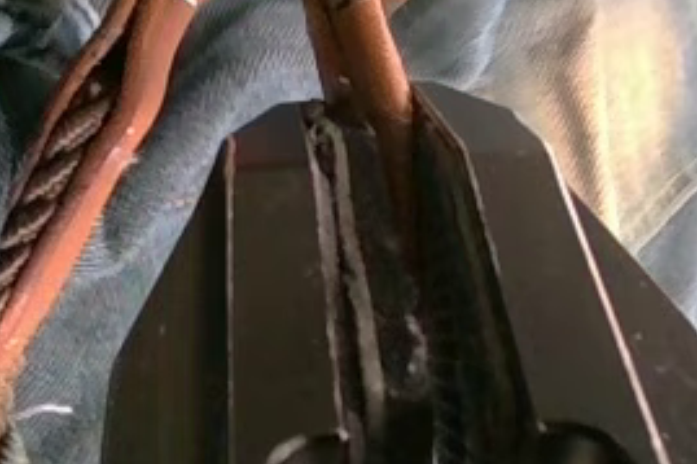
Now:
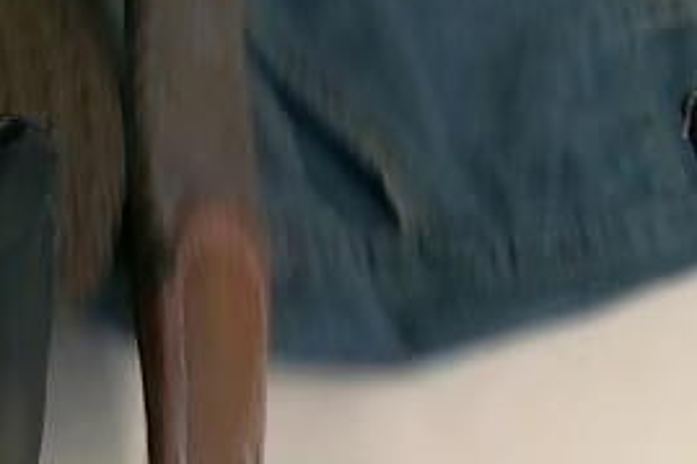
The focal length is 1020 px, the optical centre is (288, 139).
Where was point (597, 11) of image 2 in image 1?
hidden
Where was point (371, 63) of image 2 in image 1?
hidden
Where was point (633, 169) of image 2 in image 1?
out of view
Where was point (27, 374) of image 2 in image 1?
on the gripper
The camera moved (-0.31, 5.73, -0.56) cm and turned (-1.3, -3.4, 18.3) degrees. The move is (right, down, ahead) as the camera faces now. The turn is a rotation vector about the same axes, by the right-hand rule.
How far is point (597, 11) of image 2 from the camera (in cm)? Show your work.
Match in image 1: hidden, so can't triangulate
Depth by eye ≈ 28.2 cm
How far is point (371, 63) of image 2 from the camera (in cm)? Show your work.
Match in image 1: hidden, so can't triangulate
Depth by eye ≈ 21.1 cm
